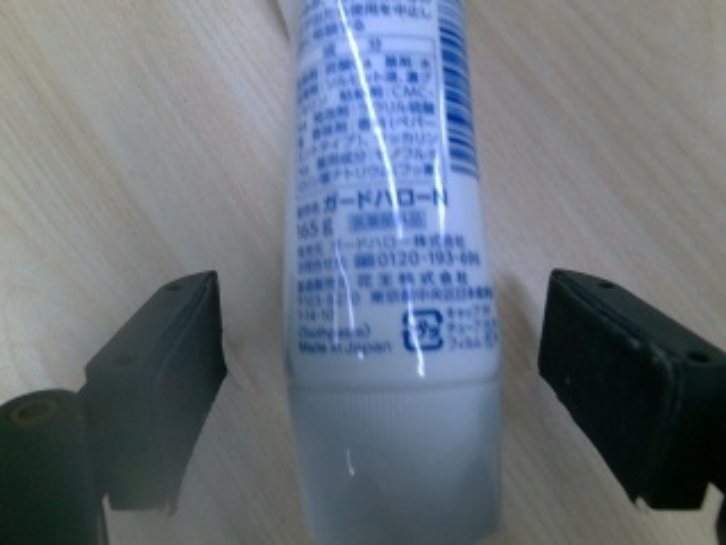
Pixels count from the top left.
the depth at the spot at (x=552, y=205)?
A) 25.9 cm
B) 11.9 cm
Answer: B
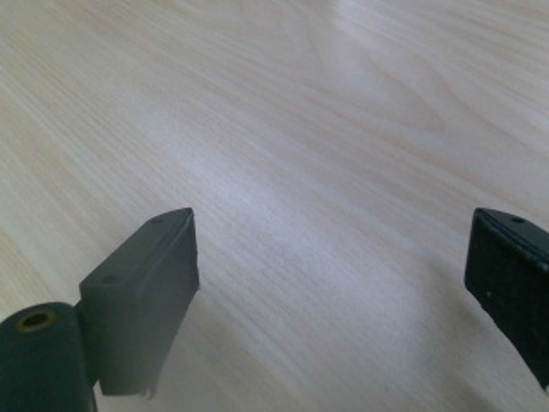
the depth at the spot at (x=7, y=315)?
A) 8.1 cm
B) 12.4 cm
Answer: B
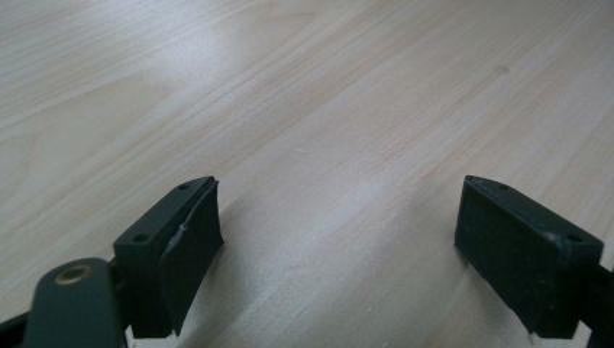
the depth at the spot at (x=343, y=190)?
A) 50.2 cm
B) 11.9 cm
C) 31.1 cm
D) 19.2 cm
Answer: B
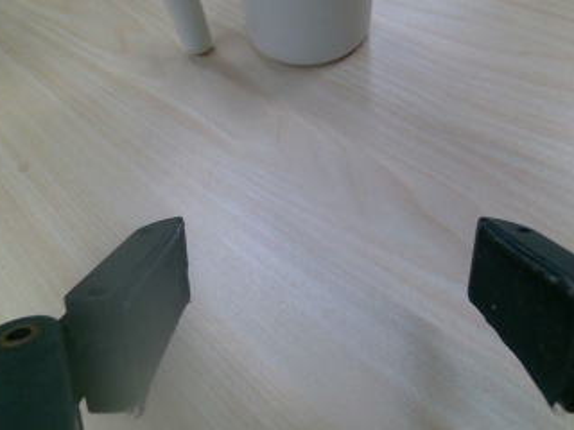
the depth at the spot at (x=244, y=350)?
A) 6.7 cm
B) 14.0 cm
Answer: B
